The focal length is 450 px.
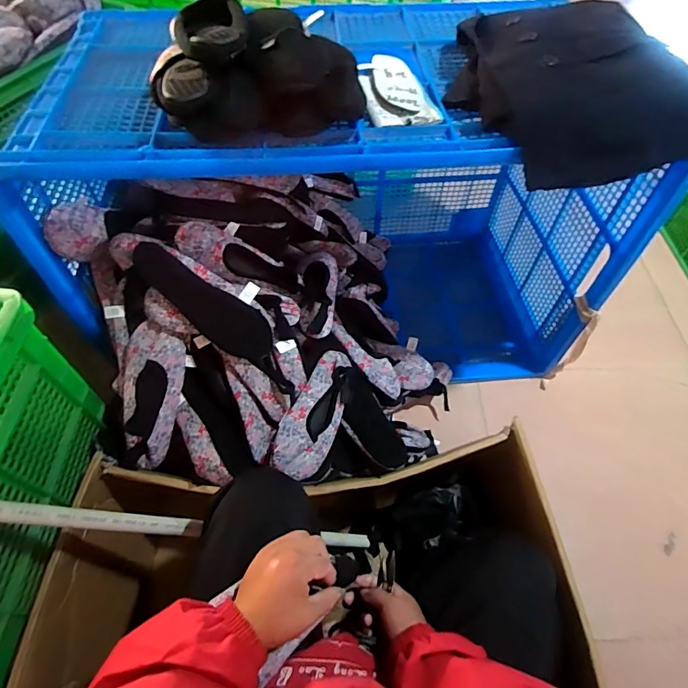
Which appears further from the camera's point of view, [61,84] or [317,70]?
[61,84]

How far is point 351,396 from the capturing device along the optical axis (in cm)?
81.5

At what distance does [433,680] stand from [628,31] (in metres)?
0.903

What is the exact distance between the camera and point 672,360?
50.39 inches

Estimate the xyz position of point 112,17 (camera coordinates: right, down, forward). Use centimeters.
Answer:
(-45.2, -63.8, 87.2)

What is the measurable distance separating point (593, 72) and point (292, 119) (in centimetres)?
42.3

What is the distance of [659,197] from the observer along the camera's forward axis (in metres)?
0.735

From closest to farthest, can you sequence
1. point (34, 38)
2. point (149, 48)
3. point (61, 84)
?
1. point (61, 84)
2. point (149, 48)
3. point (34, 38)

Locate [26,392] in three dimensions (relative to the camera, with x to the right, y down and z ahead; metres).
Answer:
(-0.464, 0.071, 0.653)

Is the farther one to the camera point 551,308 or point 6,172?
point 551,308

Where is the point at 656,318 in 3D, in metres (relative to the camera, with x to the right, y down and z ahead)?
(0.937, -0.075, 1.336)

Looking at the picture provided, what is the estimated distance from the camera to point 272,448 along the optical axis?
29.01 inches

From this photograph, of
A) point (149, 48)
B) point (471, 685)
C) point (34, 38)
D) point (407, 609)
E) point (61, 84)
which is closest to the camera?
point (471, 685)

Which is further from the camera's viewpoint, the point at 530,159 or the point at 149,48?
the point at 149,48

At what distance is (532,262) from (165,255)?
91.3 cm

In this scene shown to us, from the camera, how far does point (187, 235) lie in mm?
770

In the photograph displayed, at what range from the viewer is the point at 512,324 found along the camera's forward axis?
126.3 cm

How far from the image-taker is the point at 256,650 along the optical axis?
1.374 feet

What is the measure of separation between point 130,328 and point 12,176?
29.3 centimetres

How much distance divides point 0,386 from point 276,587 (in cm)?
45.4

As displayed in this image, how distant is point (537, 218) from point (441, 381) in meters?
0.483

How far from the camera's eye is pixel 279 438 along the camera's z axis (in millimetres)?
742

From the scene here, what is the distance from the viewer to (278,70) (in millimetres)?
565
